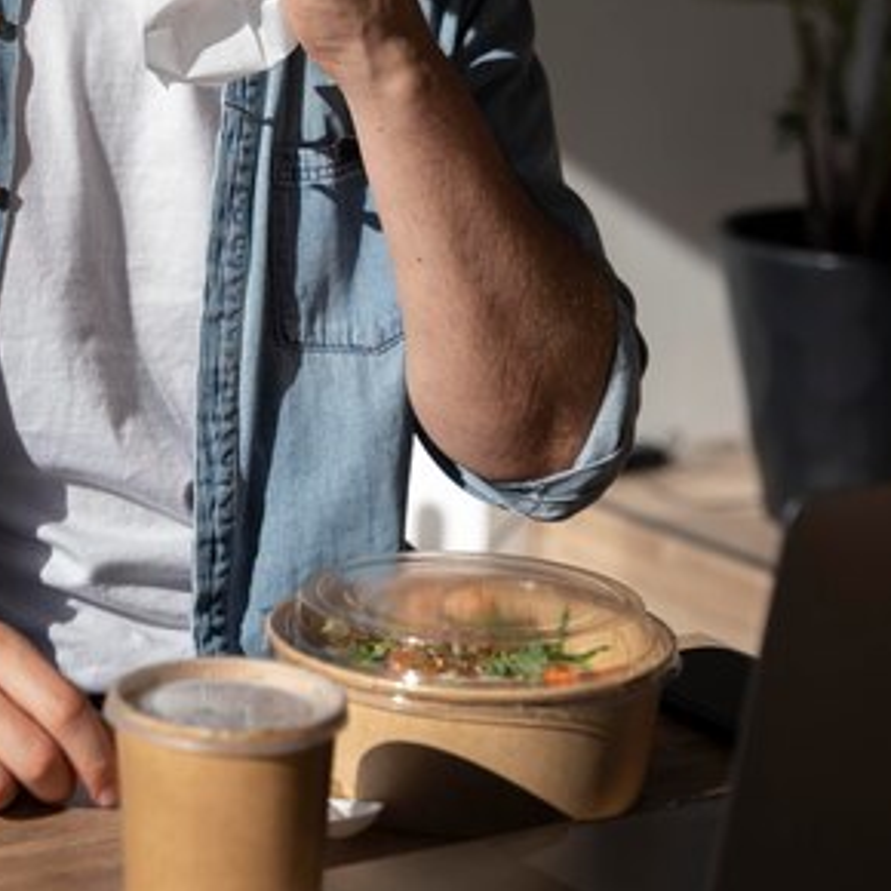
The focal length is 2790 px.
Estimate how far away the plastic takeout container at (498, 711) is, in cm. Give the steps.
Opposite edges: (274, 652), (678, 652)
Real size ≈ 18.5 cm
Size in the image = 678 - 274 = 404 px
Depth = focal length * real size / size in the image = 2790 * 18.5 / 404 = 127.8 cm
